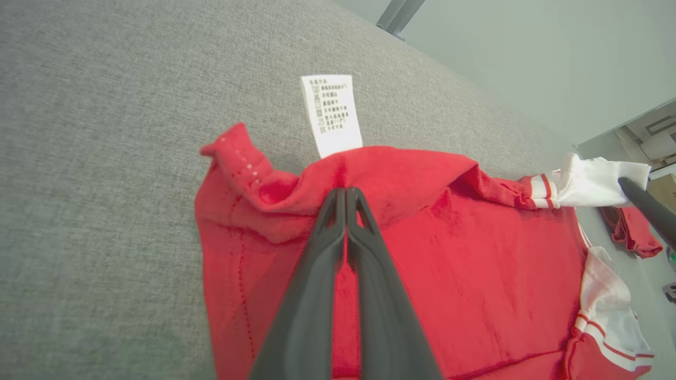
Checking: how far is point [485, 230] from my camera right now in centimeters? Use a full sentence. From the viewpoint of this photo, point [485, 230] is 21.1 cm away.
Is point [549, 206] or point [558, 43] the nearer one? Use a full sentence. Looking at point [549, 206] and point [558, 43], what sits nearer the lens is point [549, 206].
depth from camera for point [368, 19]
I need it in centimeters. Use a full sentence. From the viewpoint of this photo, point [368, 19] is 60.7 cm away.
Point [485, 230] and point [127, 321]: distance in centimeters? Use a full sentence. Measured in 3D, the distance from point [485, 230] to point [127, 321] is 23.4 cm.
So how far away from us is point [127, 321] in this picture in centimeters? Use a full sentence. The distance between the camera and point [127, 321] comes out to 9.3 cm.
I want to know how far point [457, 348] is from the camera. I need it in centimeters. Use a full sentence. The depth of point [457, 348] is 15.1 cm.
